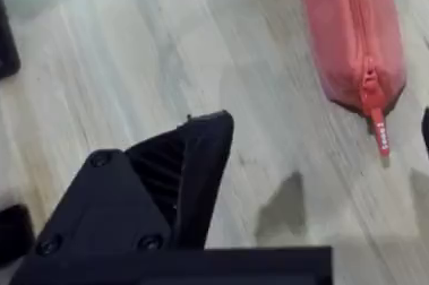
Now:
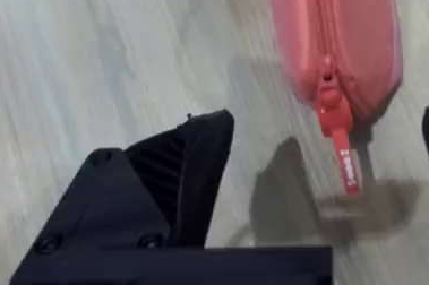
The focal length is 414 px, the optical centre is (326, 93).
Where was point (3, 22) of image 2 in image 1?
[72, 40]
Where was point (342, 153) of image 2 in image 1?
[379, 125]
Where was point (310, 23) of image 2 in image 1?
[355, 34]
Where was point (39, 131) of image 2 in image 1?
[106, 130]
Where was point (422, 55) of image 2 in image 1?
[420, 66]
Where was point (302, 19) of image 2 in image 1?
[349, 32]
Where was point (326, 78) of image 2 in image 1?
[369, 72]
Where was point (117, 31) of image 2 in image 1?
[175, 48]
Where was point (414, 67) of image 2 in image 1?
[414, 74]
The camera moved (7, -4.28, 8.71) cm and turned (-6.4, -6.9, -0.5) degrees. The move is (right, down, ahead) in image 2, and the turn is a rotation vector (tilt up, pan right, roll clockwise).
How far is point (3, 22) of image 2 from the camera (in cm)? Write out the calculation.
Match in image 1: (72, 40)
Lens distortion: small
With the camera's turn undone = (72, 40) rotated by (6.4, 6.9, 0.5) degrees = (133, -5)
Parallax in x = 133 - 3 = 130 px
Pixels from centre = 133 - 326 = -193 px
Depth = (focal length * move right - pixels from centre * move ahead) / parallax = (414 * 7 - (-193) * 8.71) / 130 = (2898 - (-1681.03)) / 130 = 4579.03 / 130 = 35.2 cm
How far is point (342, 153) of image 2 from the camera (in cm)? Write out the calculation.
Match in image 1: (379, 125)
Lens distortion: small
With the camera's turn undone = (379, 125) rotated by (6.4, 6.9, 0.5) degrees = (430, 80)
Parallax in x = 430 - 342 = 88 px
Pixels from centre = 430 - 326 = 104 px
Depth = (focal length * move right - pixels from centre * move ahead) / parallax = (414 * 7 - 104 * 8.71) / 88 = (2898 - 905.84) / 88 = 1992.16 / 88 = 22.6 cm
